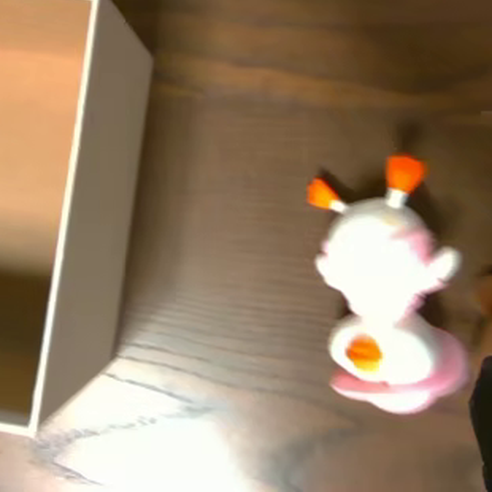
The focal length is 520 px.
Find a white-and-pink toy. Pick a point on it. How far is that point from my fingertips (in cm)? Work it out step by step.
Where the fingertips would meet: pixel (221, 393), depth ≈ 9.5 cm
White-and-pink toy: pixel (402, 359), depth ≈ 24.4 cm
Forward = object depth - fingertip depth = 24.4 - 9.5 = 14.9 cm
Right of the fingertips ≈ 8.6 cm
Down from the fingertips ≈ 3.9 cm
Total distance = √(forward² + right² + down²) = √(14.9² + 8.6² + 3.9²) = 17.6 cm
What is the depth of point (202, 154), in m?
0.303
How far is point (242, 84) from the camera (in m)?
0.301
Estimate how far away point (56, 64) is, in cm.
31.2
